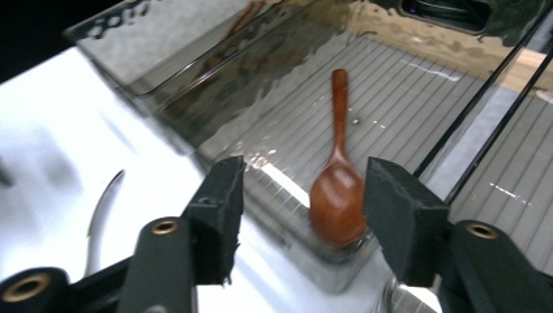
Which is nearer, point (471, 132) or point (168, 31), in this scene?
point (471, 132)

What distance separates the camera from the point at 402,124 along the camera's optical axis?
0.246 m

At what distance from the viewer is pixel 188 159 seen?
25.9cm

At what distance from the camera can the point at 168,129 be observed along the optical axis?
23.2 cm

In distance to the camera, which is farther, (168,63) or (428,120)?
(168,63)

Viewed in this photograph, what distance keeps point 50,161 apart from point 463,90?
0.408m

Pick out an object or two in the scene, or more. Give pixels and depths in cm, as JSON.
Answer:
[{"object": "wooden spoon", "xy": [338, 189], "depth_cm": 19.7}]

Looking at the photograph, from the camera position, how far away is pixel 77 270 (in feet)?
0.700

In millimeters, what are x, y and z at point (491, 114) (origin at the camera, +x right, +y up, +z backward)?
(180, 35, -235)

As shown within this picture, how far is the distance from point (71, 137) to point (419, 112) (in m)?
0.353

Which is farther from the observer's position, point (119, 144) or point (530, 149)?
point (119, 144)

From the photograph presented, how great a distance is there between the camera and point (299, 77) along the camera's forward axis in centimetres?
29.5

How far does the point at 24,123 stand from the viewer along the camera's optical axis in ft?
1.078

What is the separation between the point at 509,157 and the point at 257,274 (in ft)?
0.676

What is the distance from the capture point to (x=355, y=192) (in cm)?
19.3

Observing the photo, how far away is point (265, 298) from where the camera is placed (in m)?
0.182

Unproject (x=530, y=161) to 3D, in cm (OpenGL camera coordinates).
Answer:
(18.9, -0.3, -20.9)

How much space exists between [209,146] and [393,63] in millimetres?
205
